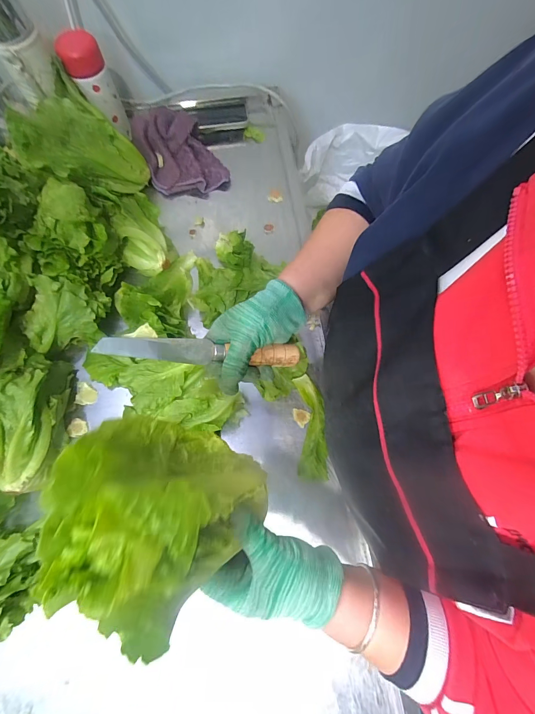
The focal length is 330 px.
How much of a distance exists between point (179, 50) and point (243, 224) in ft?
1.735

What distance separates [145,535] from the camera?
19.2cm

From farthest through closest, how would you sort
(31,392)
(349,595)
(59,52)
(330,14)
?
(330,14) → (59,52) → (31,392) → (349,595)

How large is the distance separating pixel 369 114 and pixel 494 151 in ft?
3.758

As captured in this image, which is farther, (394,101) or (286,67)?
(394,101)

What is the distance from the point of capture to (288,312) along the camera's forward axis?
1.129 ft

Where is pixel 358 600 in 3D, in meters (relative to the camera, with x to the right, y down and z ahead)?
(0.075, 0.200, 0.270)

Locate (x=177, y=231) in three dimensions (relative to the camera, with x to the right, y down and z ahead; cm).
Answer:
(-17.7, -24.6, 64.4)

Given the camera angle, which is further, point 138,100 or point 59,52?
point 138,100

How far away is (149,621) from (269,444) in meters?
0.301

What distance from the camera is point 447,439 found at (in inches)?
8.46

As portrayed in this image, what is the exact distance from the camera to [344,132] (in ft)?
2.523

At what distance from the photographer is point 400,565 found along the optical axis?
25.0 cm

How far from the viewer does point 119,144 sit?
1.787 feet

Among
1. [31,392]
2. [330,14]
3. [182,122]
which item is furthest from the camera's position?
[330,14]

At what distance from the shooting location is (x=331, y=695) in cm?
38.7

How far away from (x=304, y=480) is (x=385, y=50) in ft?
3.566

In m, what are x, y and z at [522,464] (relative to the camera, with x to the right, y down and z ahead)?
(0.135, 0.057, 0.175)

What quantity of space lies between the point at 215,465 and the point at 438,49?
1247 mm

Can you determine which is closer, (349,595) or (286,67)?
(349,595)

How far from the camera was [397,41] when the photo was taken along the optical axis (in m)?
0.844

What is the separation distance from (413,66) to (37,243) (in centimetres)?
113.8

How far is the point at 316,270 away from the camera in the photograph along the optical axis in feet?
1.121
